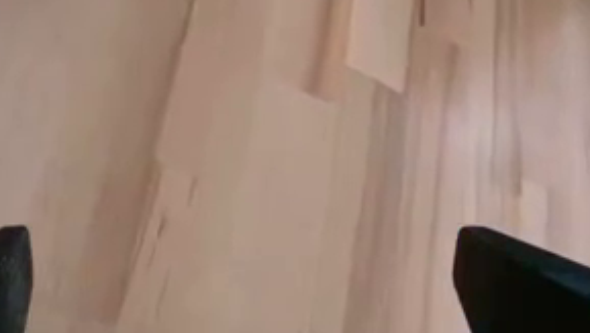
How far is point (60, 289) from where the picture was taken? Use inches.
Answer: 10.1
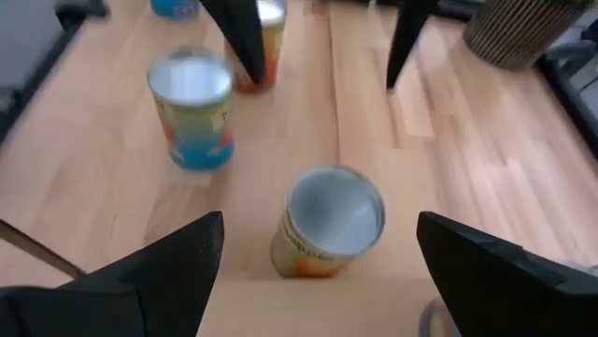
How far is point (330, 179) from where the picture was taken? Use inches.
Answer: 8.2
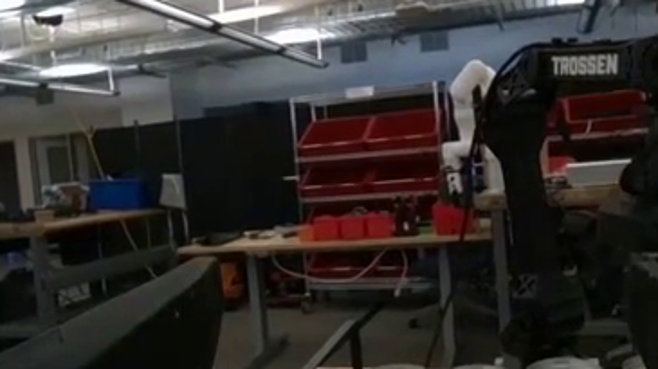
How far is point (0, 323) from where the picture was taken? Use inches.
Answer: 148.7
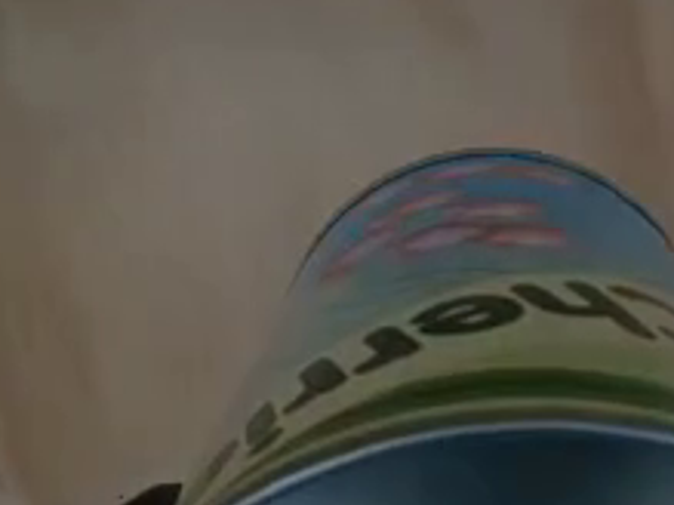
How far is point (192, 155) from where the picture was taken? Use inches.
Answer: 7.6
